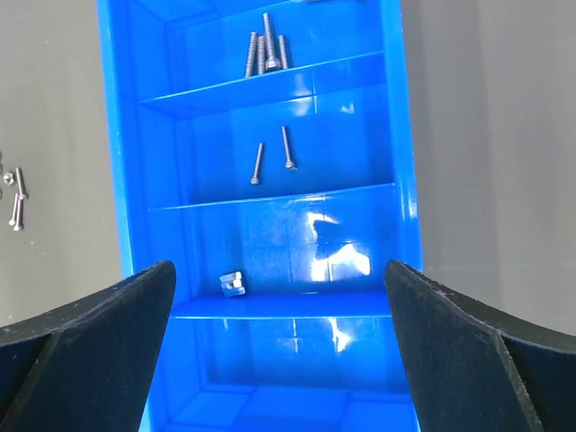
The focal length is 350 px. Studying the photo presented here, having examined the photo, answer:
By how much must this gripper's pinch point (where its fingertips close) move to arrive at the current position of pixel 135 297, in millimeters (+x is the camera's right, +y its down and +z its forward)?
(-43, 4, -41)

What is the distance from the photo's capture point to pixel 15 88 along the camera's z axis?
14.90 inches

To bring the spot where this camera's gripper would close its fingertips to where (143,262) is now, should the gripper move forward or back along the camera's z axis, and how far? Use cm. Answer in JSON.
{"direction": "forward", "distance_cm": 10.7}

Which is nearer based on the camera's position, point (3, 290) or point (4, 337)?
point (4, 337)

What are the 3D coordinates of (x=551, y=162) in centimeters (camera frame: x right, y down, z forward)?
(18.5, -4.0, 24.5)

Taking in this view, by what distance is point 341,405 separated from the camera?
27.0 cm

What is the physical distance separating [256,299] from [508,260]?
194 millimetres

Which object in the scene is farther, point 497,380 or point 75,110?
point 75,110

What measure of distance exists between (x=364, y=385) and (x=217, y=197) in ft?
0.658

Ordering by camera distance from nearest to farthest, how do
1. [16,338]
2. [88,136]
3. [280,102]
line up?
[16,338], [280,102], [88,136]

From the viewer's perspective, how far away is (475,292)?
0.262 meters

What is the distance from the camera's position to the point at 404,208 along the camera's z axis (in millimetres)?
194

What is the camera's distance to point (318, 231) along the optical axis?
29.0 cm

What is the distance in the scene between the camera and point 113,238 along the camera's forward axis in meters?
0.351

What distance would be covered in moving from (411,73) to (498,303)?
0.607 ft

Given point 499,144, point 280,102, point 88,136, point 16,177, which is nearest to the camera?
point 499,144

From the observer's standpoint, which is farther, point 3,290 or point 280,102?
point 3,290

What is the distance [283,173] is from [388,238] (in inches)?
3.94

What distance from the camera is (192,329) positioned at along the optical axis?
1.005ft

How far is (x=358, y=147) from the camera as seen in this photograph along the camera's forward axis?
27.7 centimetres

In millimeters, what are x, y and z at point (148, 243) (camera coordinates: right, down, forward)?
(-104, 18, 263)

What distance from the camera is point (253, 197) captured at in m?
0.304

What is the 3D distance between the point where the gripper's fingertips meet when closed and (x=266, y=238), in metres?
0.155

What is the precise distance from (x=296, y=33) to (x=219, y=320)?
25.6 centimetres

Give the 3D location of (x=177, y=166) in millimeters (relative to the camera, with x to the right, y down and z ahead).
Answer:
(-96, -45, 308)

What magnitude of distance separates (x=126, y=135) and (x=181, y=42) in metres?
0.120

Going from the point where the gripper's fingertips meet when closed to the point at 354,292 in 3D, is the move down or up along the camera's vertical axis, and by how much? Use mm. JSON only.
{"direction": "down", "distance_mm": 39}
